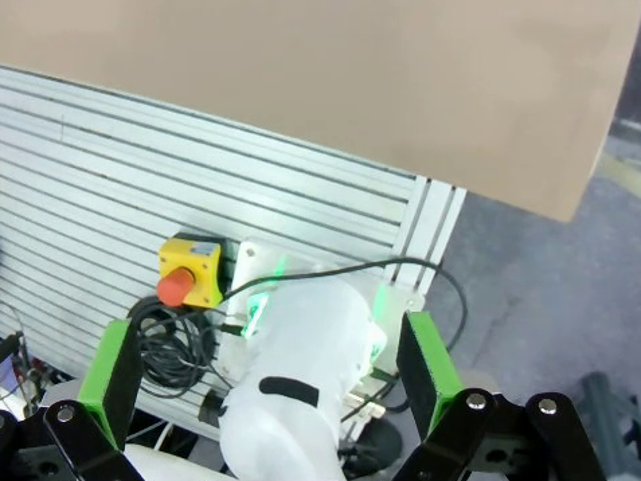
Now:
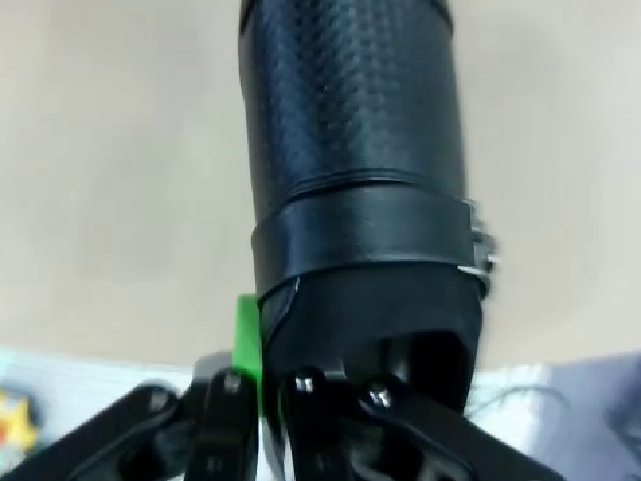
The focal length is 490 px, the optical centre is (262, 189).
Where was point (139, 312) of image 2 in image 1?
[57, 11]
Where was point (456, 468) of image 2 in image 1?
on the gripper
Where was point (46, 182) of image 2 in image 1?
out of view
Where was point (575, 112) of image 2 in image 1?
out of view
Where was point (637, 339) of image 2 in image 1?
[538, 196]
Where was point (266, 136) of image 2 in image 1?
moved
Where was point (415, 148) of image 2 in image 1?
out of view
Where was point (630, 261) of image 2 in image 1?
[536, 85]
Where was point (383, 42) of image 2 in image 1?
out of view
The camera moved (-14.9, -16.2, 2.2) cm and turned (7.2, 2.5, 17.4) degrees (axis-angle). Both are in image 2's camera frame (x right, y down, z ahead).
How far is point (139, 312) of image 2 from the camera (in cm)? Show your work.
In image 1: (57, 11)
Lens distortion: too large to triangulate
Depth ≈ 42.2 cm
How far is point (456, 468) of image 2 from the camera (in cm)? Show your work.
In image 1: it moves with the camera, so can't triangulate
Depth ≈ 7.7 cm
